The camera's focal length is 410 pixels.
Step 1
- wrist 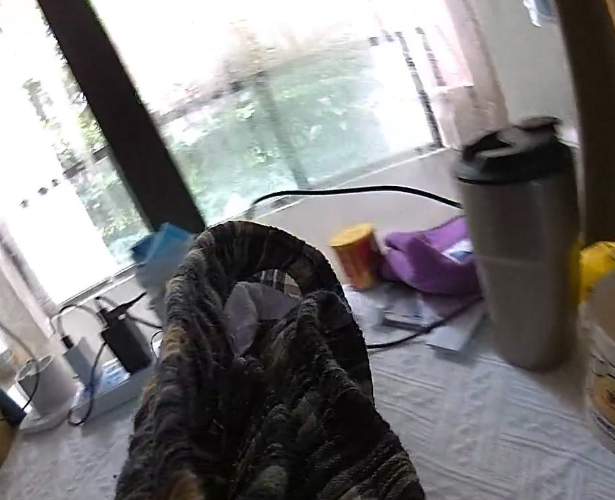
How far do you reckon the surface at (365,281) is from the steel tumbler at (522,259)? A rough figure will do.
Best guess: 25 cm.
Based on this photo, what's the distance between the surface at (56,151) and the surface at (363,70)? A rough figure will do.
156 cm or so.
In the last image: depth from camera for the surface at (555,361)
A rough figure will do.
26 cm, roughly.
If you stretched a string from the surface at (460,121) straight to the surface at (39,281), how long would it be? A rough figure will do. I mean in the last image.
~239 cm
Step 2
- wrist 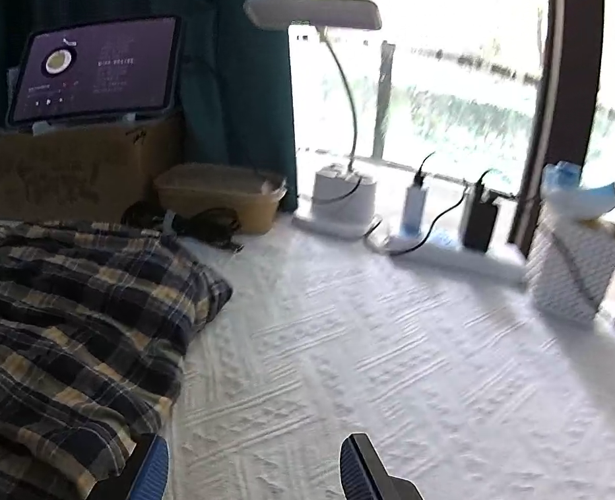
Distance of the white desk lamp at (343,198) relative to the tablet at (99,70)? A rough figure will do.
Roughly 39 cm in a straight line.
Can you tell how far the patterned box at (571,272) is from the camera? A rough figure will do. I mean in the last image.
Roughly 40 cm.
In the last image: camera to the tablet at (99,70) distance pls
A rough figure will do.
48 cm or so.
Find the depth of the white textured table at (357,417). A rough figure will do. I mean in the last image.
Somewhere near 26 cm.
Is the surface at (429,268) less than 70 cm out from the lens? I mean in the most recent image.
yes
